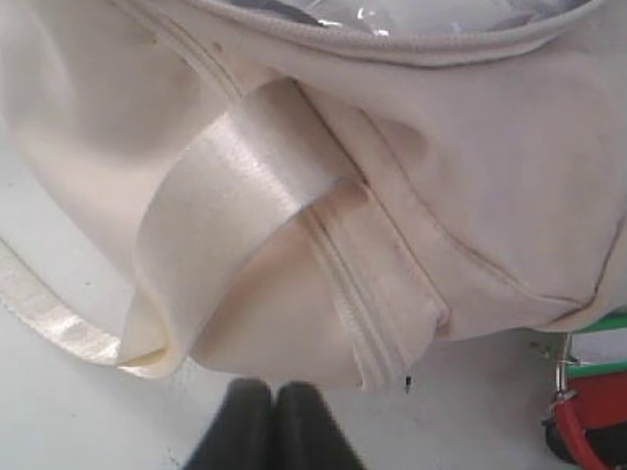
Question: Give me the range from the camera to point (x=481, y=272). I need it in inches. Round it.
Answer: 8

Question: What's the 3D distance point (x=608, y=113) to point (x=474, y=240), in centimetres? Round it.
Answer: 5

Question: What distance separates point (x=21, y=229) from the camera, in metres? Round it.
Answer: 0.34

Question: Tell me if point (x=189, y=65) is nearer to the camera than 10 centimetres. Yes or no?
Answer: no

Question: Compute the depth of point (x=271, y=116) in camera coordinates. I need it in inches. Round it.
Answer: 9

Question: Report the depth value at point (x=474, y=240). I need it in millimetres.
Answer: 203

